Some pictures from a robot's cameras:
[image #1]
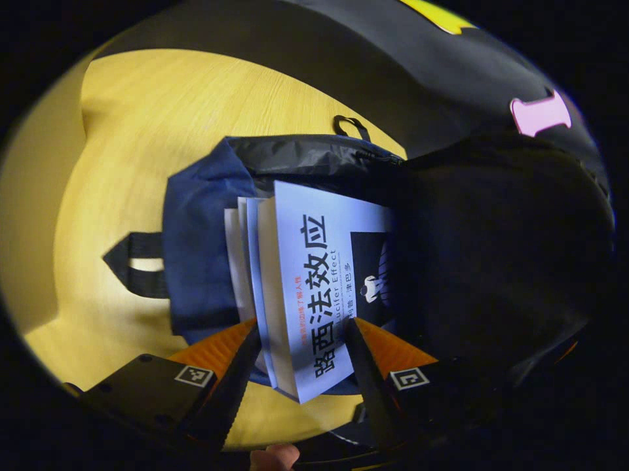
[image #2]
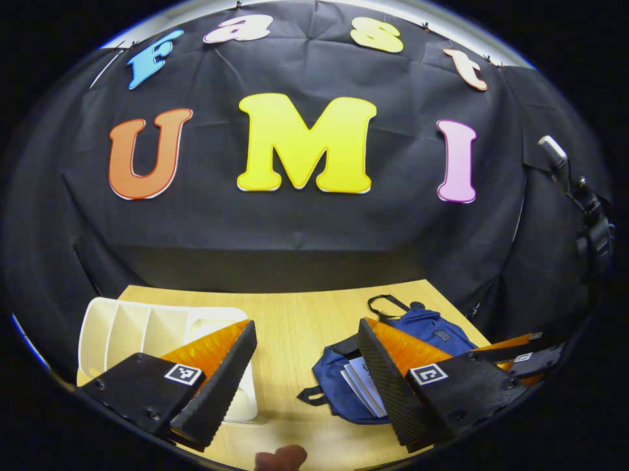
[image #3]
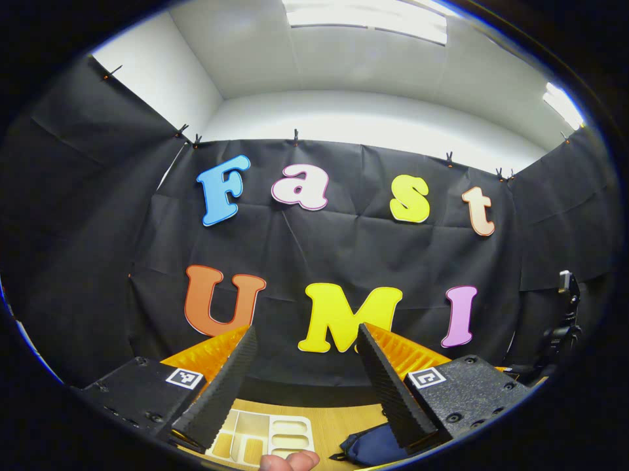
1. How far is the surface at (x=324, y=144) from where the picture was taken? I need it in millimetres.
Approx. 854 millimetres.
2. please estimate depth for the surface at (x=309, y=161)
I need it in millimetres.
Approx. 819 millimetres.
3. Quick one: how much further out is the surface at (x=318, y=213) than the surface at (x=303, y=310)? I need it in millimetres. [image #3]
Approx. 106 millimetres.
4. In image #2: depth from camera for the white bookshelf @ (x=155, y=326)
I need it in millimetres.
Approx. 252 millimetres.
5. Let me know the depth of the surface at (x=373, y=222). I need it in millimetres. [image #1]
Approx. 167 millimetres.
